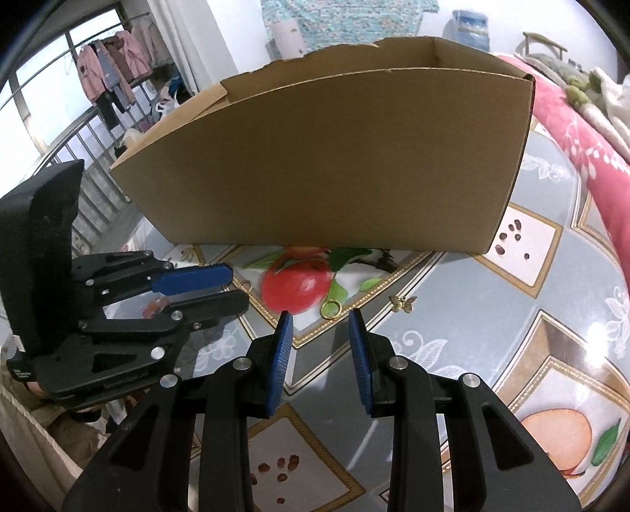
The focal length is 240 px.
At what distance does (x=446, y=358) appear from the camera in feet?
0.350

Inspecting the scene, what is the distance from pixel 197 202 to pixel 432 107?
15.7cm

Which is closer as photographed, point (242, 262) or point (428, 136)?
point (428, 136)

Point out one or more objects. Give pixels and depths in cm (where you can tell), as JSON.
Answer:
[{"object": "gold butterfly charm", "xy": [403, 303], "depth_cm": 13.2}, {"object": "gold ring", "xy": [330, 309]}, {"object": "open cardboard box", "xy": [323, 158], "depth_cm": 10.4}]

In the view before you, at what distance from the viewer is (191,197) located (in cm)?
15.1

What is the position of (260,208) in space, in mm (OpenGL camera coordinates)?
(-39, 32, -148)

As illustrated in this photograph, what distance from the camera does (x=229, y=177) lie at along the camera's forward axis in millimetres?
127

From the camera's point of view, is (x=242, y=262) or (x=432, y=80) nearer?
(x=432, y=80)

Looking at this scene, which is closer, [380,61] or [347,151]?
[347,151]

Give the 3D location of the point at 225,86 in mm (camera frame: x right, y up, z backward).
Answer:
(-137, 247, -262)

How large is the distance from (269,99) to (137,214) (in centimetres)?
200.0

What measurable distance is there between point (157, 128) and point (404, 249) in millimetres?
271

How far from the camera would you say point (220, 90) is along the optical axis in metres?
0.259

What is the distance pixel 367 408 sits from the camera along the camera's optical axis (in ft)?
0.220

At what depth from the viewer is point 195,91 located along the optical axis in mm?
1272

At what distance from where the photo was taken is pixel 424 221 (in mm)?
124

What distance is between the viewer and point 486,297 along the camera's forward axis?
117 millimetres

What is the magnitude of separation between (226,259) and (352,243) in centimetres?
10.7
